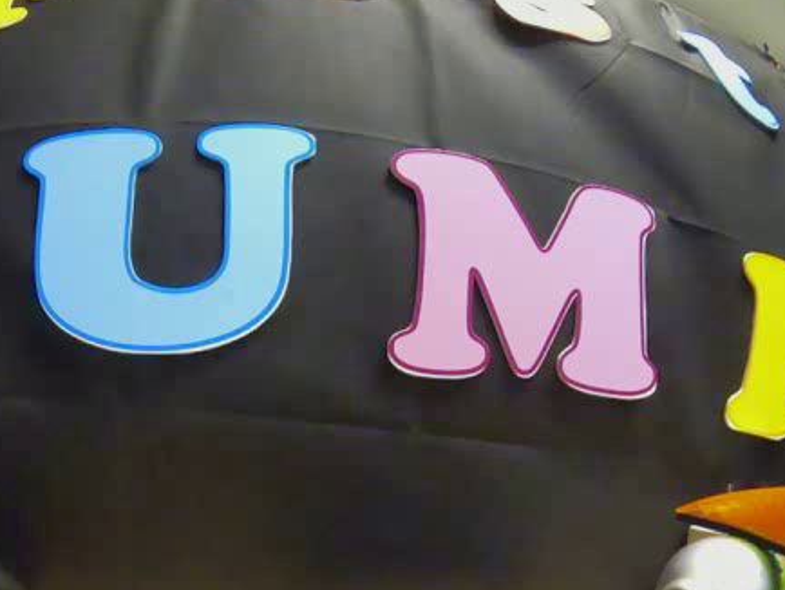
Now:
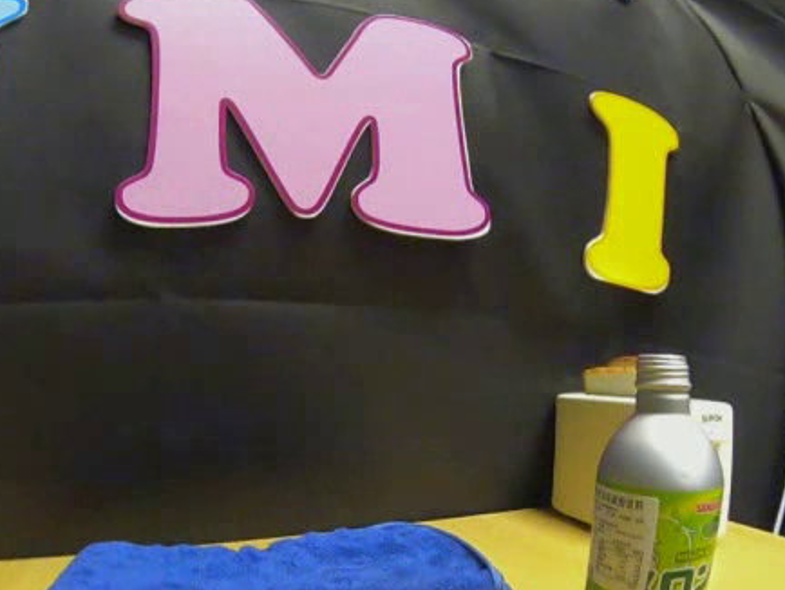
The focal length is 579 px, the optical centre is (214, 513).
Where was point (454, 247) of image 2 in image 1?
[627, 403]
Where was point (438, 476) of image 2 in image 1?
[590, 589]
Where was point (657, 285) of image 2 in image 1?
[781, 432]
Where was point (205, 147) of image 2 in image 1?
[456, 310]
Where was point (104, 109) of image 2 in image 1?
[378, 260]
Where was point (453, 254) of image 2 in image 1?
[625, 408]
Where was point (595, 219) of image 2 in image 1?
[738, 374]
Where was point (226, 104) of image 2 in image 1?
[474, 272]
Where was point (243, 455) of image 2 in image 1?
[452, 557]
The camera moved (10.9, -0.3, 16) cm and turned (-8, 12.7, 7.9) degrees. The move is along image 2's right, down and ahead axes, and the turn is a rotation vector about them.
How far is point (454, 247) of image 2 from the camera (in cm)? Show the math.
Match in image 1: (627, 403)
Lens distortion: too large to triangulate
Depth ≈ 48.4 cm
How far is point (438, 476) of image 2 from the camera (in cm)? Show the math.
Match in image 1: (590, 589)
Lens distortion: too large to triangulate
Depth ≈ 60.2 cm
